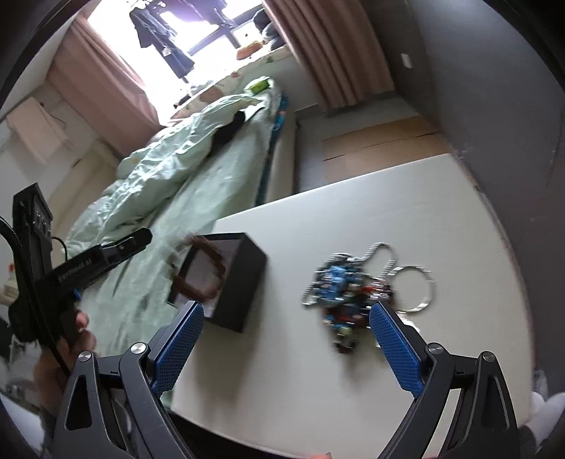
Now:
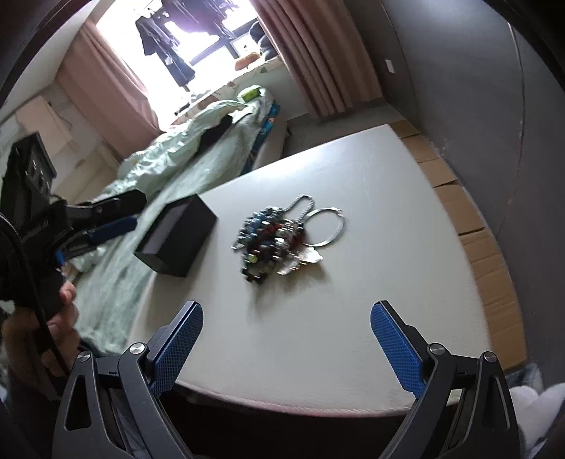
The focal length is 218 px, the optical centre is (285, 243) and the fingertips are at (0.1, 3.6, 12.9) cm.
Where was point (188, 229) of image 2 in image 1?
[238, 274]
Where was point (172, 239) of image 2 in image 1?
[226, 290]
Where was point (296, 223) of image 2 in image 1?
[386, 286]
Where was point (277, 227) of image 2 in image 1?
[368, 290]
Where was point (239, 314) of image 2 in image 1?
[330, 384]
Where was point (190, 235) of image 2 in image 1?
[241, 281]
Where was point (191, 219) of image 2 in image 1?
[241, 263]
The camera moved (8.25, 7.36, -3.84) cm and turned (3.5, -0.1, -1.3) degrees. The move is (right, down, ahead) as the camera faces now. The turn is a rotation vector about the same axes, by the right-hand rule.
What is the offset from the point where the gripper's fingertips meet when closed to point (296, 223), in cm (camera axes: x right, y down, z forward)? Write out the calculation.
Same point in image 1: (386, 286)
Lens distortion: too large to triangulate
Depth by eye ≈ 22.3 cm
Right of the camera = (x − centre x) × depth ÷ focal length = (296 − 285) × 22.3 ÷ 218 = 1.1 cm
Down from the camera = (y − centre y) × depth ÷ focal length = (223 − 243) × 22.3 ÷ 218 = -2.0 cm
Offset = (right, down, depth) − fingertips = (1.1, -2.0, 22.3) − (0.1, 3.6, 12.9) = (1.0, -5.6, 9.4) cm
If I closed now, would that point be between the fingertips? no
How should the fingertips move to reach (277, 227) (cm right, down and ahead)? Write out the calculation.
Same point in image 1: (368, 290)
Lens distortion: small
With the camera's turn undone = (368, 290) rotated by (-3.5, 0.1, 1.3) degrees = (368, 306)
Parallax in x = 368 − 277 = 91 px
Pixels from centre = 368 − 285 = 83 px
Depth = (focal length × move right − pixels from centre × move ahead) ÷ parallax = (218 × 8.25 − 83 × (-3.84)) ÷ 91 = (1798.5 − (-318.72)) ÷ 91 = 2117.22 ÷ 91 = 23.3 cm
Right of the camera = (x − centre x) × depth ÷ focal length = (277 − 285) × 23.3 ÷ 218 = -0.9 cm
Down from the camera = (y − centre y) × depth ÷ focal length = (227 − 243) × 23.3 ÷ 218 = -1.7 cm
Offset = (right, down, depth) − fingertips = (-0.9, -1.7, 23.3) − (0.1, 3.6, 12.9) = (-1.0, -5.3, 10.4) cm
If I closed now, would that point be between the fingertips? no
